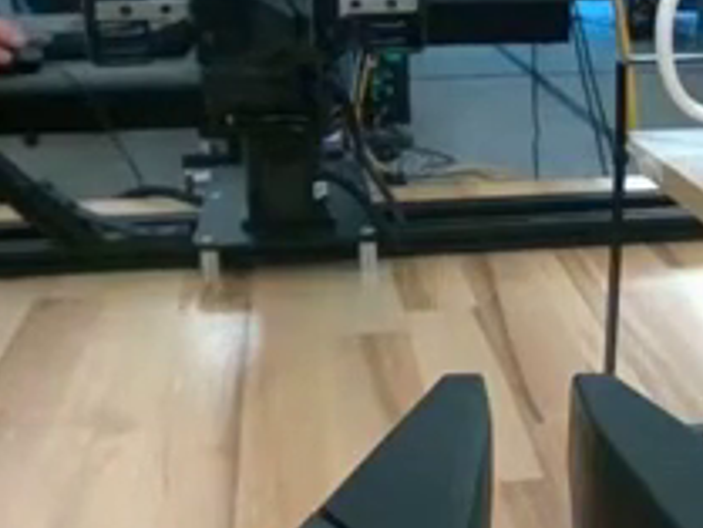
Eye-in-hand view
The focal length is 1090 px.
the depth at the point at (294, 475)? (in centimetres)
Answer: 49.3 cm.
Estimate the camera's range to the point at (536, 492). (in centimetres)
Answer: Close to 47.2 cm.
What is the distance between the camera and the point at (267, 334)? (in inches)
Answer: 25.5 in, roughly.
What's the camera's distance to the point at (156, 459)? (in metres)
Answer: About 0.511 m.
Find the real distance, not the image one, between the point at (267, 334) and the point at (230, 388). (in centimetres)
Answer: 7.3 cm or so.
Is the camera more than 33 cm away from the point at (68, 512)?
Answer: Yes.
